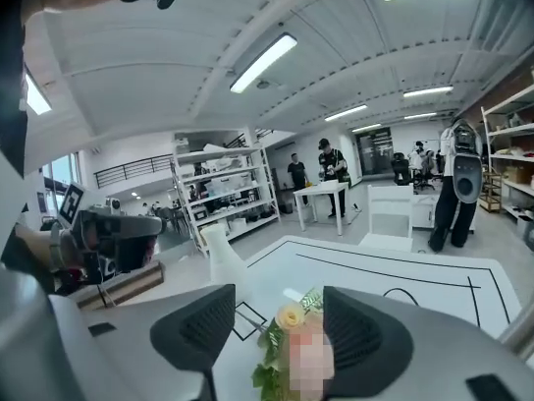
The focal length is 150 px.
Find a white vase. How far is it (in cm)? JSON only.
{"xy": [228, 268], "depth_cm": 33.4}
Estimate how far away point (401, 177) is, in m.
3.14
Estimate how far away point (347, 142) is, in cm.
522.2
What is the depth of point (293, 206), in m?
4.45
